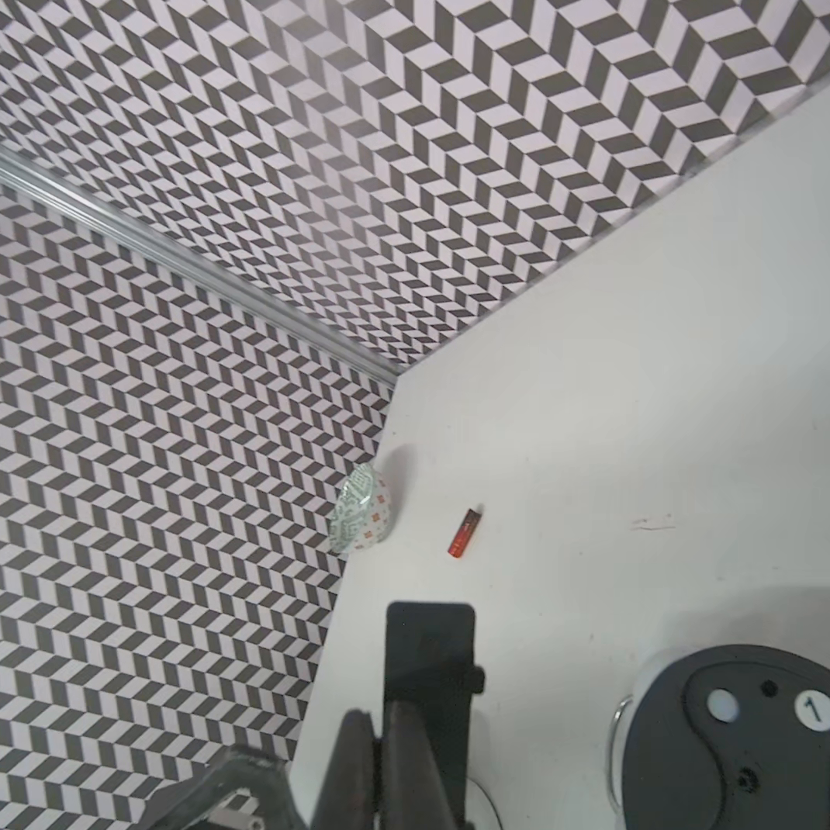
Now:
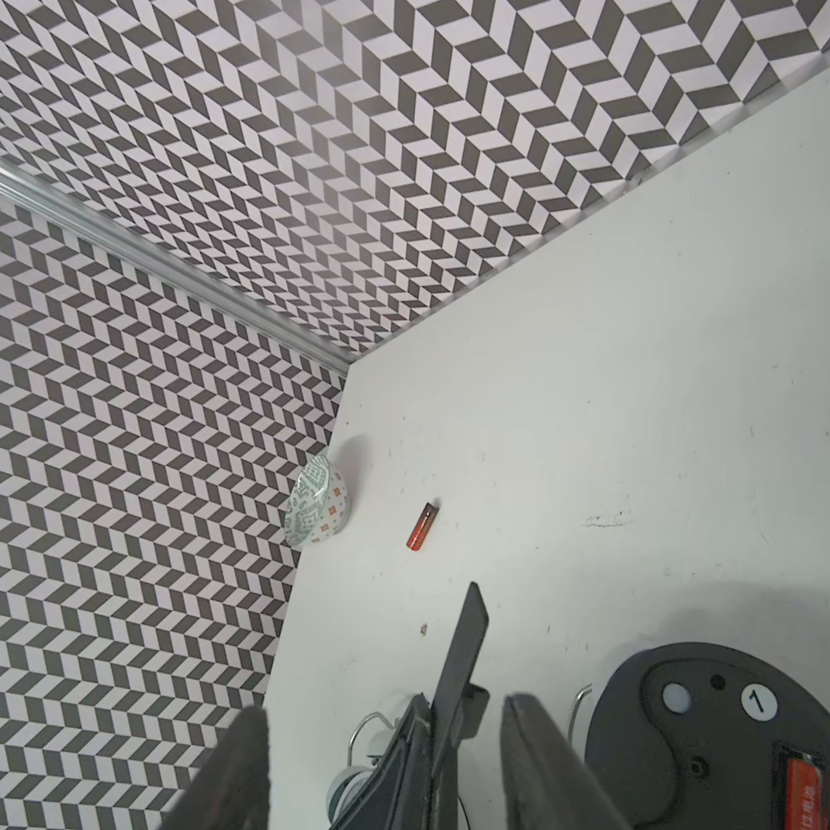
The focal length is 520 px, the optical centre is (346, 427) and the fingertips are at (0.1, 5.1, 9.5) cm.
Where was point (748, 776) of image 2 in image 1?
[802, 792]
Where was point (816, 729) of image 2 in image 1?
out of view
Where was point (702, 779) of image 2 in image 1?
[750, 793]
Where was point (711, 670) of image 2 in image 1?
[762, 675]
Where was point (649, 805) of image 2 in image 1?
[694, 820]
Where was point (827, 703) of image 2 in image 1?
out of view
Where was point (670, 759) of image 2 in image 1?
[715, 771]
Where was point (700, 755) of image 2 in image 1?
[748, 766]
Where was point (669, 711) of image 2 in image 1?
[714, 719]
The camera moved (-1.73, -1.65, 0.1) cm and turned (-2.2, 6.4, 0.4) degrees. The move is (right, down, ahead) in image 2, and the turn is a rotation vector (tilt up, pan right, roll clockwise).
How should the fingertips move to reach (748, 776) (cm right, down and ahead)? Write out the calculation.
In image 1: (802, 792)
Lens distortion: small
Without the rotation = (802, 792) rotated by (2.2, -6.4, -0.4) degrees = (701, 732)
Shift in x = 701 − 748 = -47 px
Pixels from centre = 701 − 346 = 355 px
Depth = (focal length × move right − pixels from centre × move ahead) ÷ shift = (520 × (-1.73) − 355 × 0.1) ÷ (-47) = (-899.6 − 35.5) ÷ (-47) = -935.1 ÷ (-47) = 19.9 cm
Right of the camera ≈ 15.3 cm
Down from the camera ≈ 12.5 cm
Offset = (right, down, depth) − fingertips = (15.3, 12.5, 19.9) − (0.1, 5.1, 9.5) = (15.2, 7.4, 10.4) cm
Would the fingertips close on that exact spot? no
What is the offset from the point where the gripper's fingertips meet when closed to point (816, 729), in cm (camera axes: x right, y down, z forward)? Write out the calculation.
In image 1: out of view, so can't triangulate
Estimated depth ≈ 19.4 cm
Right of the camera ≈ 17.5 cm
Down from the camera ≈ 10.5 cm
Offset = (right, down, depth) − fingertips = (17.5, 10.5, 19.4) − (0.1, 5.1, 9.5) = (17.4, 5.4, 9.9) cm
Would the fingertips close on that exact spot? no
